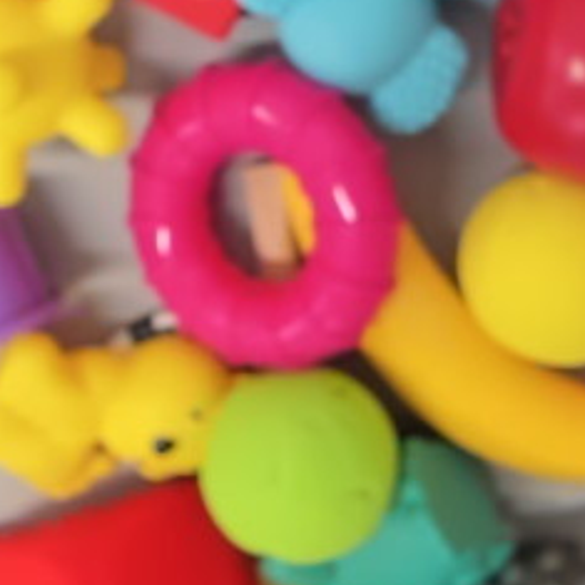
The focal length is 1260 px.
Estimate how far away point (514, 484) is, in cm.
44.8
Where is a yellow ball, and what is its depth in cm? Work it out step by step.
Pixel: (558, 262)
Opposite edges: (541, 361), (577, 183)
Span in the image = √((577 - 541)² + (361 - 183)²) = 182 px
True span ≈ 5.6 cm
Distance from the camera = focal length × true span / span in the image = 1260 × 5.6 / 182 = 38.8 cm
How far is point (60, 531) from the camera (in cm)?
41.6
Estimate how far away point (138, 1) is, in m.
0.395
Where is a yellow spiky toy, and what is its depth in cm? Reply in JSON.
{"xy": [16, 75], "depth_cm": 34.1}
